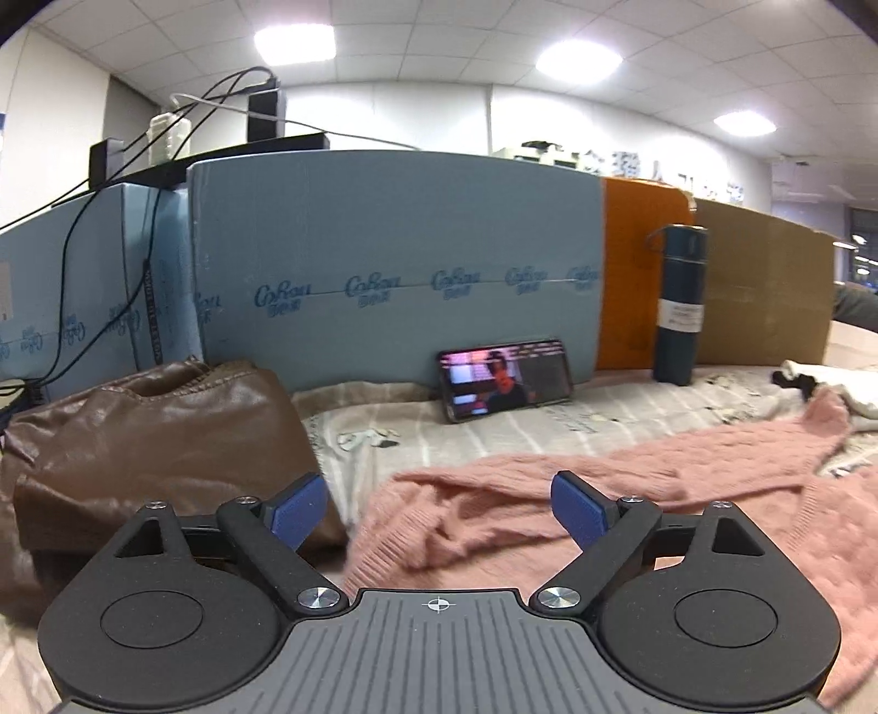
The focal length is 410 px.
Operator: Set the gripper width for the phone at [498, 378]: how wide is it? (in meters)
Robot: 0.071
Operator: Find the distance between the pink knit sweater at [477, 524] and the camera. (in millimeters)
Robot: 227
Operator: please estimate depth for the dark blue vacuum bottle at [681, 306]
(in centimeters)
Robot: 47.9
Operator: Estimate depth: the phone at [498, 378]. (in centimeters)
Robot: 43.7
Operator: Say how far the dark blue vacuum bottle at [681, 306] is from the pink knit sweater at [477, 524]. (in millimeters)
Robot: 432
